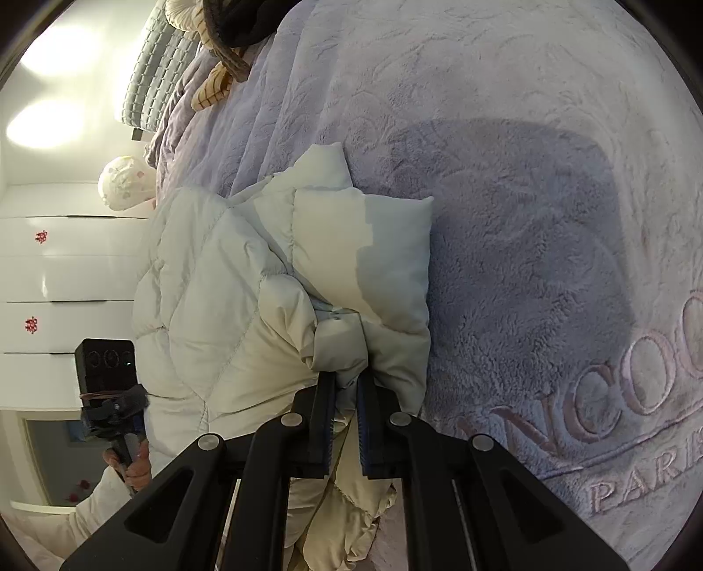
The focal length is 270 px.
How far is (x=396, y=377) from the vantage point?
114mm

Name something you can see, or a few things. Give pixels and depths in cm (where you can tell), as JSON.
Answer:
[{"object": "blanket", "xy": [527, 220]}, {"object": "striped pillow", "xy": [211, 88], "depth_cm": 37.1}, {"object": "jacket", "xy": [229, 286]}]

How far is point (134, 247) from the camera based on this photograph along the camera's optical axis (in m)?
1.68

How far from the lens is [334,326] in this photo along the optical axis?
0.357 ft

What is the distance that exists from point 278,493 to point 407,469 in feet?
0.12

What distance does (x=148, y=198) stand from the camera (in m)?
1.67

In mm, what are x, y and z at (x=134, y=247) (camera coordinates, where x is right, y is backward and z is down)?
(-1727, -1681, -428)

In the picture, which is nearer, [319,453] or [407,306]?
[319,453]

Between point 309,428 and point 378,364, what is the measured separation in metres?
0.04

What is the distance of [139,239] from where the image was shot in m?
1.73

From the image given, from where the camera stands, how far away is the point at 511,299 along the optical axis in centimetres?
9.0

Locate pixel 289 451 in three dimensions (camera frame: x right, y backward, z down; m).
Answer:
(-0.017, -0.070, 0.045)

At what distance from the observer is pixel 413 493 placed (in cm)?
5.1

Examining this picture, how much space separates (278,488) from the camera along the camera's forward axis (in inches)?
2.04

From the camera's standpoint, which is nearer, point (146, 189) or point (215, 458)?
point (215, 458)

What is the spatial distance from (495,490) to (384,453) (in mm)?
34

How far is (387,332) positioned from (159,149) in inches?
63.14

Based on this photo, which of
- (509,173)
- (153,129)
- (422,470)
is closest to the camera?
(422,470)
